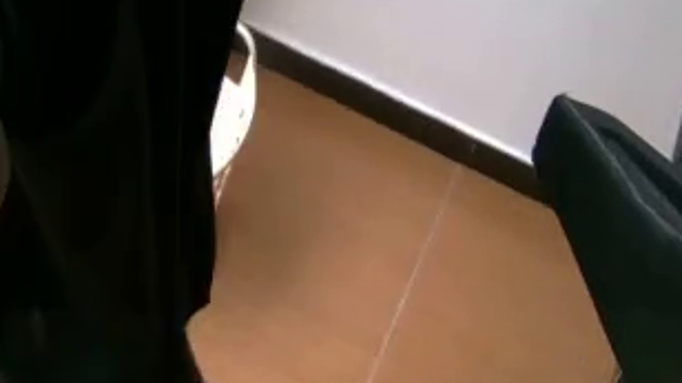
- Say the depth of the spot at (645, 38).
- 1.41m
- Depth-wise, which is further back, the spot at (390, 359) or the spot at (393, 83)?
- The spot at (393, 83)
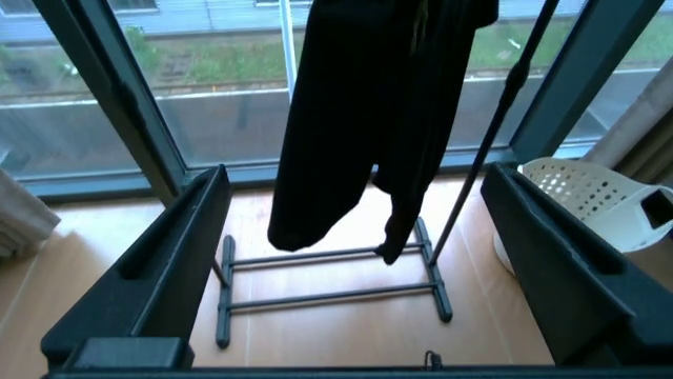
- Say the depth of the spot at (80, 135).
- 1.38m
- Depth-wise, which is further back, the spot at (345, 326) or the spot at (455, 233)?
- The spot at (455, 233)
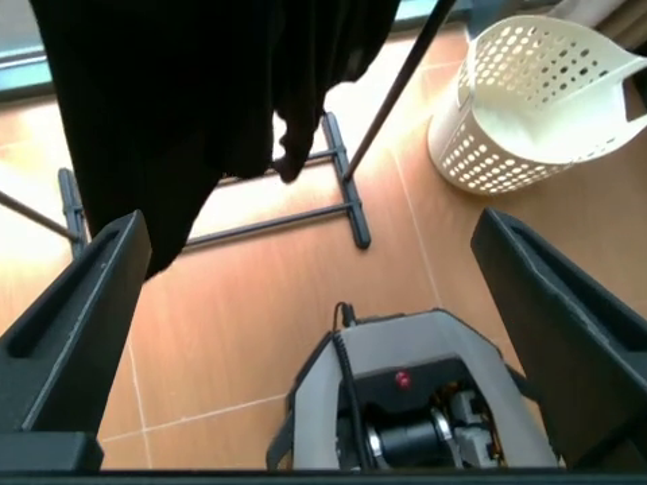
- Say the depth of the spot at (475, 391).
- 1.01m
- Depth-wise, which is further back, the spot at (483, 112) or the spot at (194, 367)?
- The spot at (483, 112)
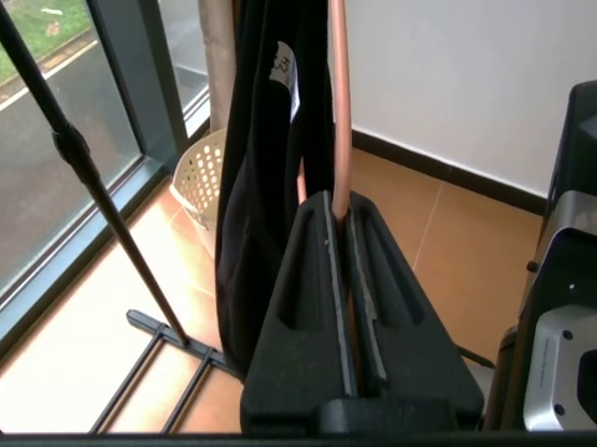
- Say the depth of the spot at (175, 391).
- 1.11m
